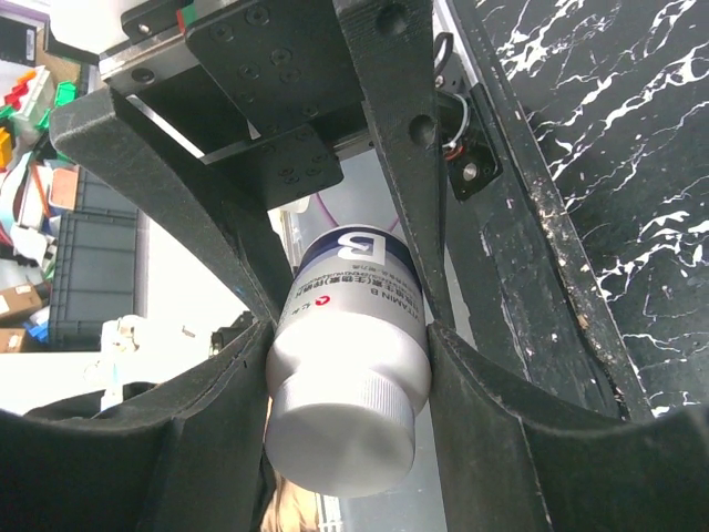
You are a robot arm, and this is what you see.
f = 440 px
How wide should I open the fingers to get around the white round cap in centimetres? 3.7 cm
